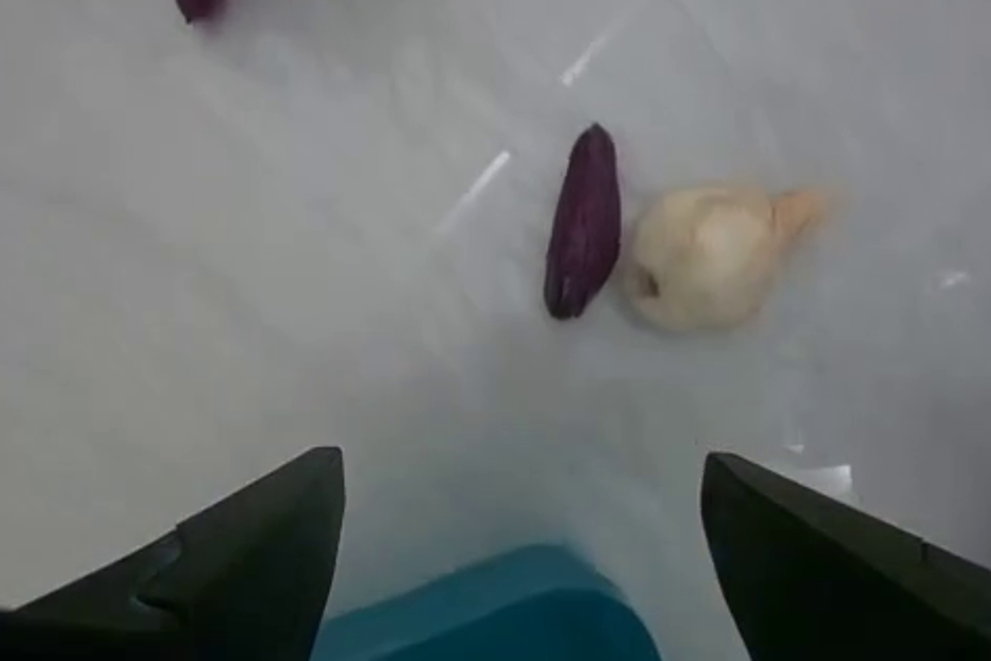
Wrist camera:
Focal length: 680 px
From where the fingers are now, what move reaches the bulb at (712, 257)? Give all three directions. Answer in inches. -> right by 2.0 inches / up by 0.8 inches / forward by 2.9 inches
